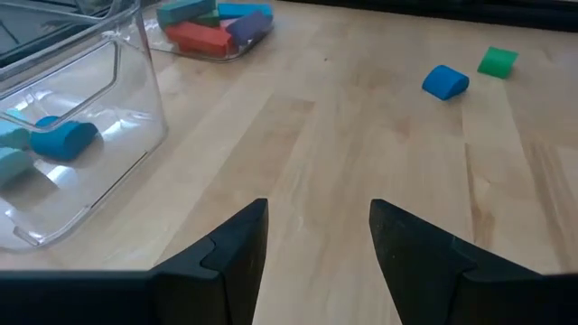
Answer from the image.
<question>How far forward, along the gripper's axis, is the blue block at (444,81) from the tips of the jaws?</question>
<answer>8.0 inches.</answer>
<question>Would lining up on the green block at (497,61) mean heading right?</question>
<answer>Yes.</answer>
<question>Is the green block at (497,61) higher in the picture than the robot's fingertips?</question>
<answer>Yes.</answer>
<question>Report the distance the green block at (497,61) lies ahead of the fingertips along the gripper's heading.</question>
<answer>9.4 inches.</answer>
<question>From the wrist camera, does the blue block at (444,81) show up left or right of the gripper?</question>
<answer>Right.</answer>
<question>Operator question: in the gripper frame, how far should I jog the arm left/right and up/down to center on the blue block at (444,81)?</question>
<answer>5.6 inches to the right / 1.4 inches up.</answer>
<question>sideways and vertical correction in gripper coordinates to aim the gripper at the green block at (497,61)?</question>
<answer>8.4 inches to the right / 2.1 inches up.</answer>
